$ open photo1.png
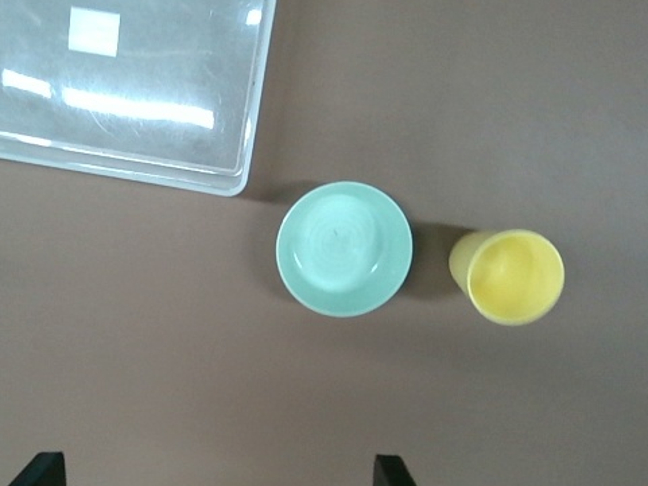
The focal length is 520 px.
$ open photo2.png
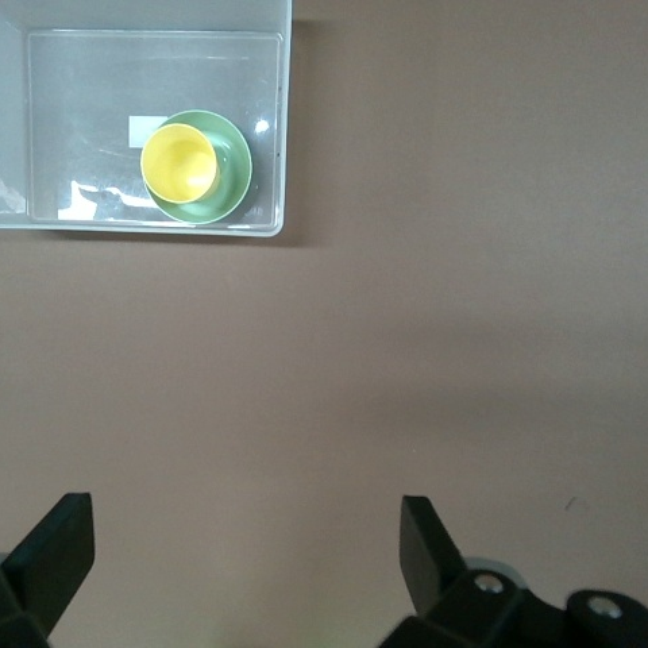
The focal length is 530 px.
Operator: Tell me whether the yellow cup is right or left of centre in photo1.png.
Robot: Right
